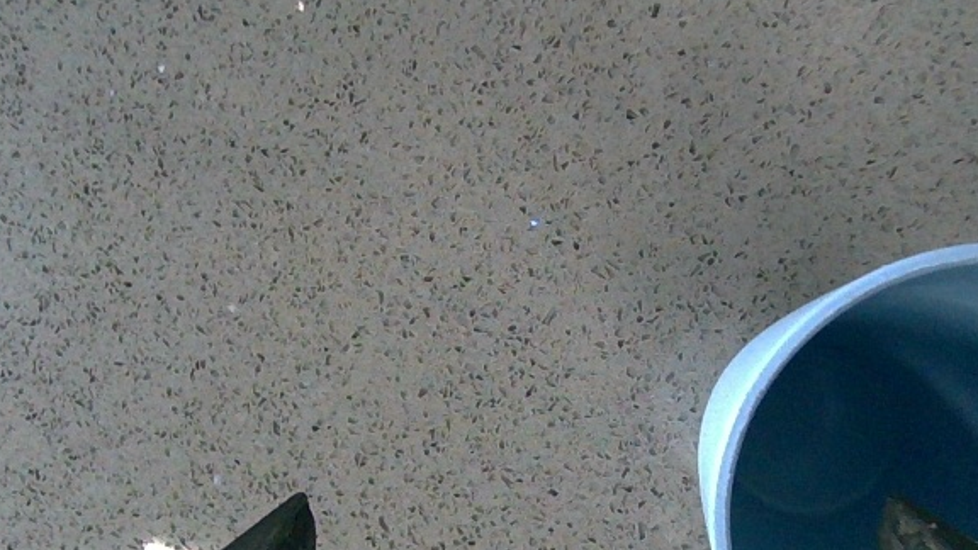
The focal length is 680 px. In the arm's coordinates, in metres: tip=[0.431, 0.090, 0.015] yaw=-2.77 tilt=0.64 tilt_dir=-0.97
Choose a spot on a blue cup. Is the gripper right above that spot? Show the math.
Blue cup: at (916, 384)
Going straight down, the gripper lands at: (604, 482)
Offset right in the picture ≈ 0.085 m
Offset up in the picture ≈ 0.030 m
Picture right, in the arm's axes = (cos(yaw), sin(yaw)) = (cos(-2.77), sin(-2.77)) = (-0.932, -0.363)
Picture up, in the arm's axes = (-sin(yaw), cos(yaw)) = (0.363, -0.932)
Move = offset right × picture right + offset up × picture up = 0.085 × (-0.932, -0.363) + 0.030 × (0.363, -0.932) = (-0.068, -0.059) m
Target = tip + move = (0.431, 0.090) + (-0.068, -0.059) = (0.363, 0.031) m
Length of the move = √((-0.068)² + (-0.059)²) = 0.090 m
Lined up (within 0.02 m)? 0.090 ≥ 0.02, so no
